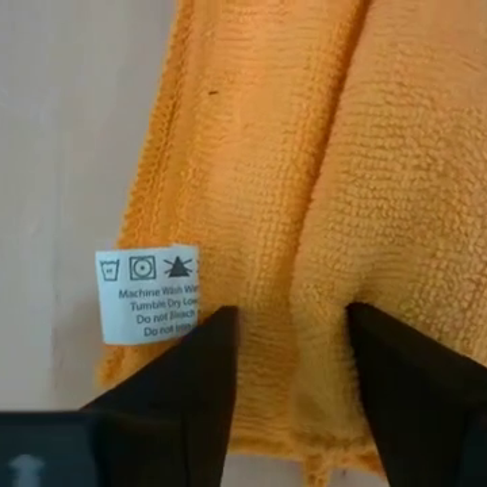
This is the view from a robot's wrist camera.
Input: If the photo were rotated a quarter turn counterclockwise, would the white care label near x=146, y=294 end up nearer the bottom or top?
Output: bottom
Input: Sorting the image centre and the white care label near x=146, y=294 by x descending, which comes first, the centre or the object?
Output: the centre
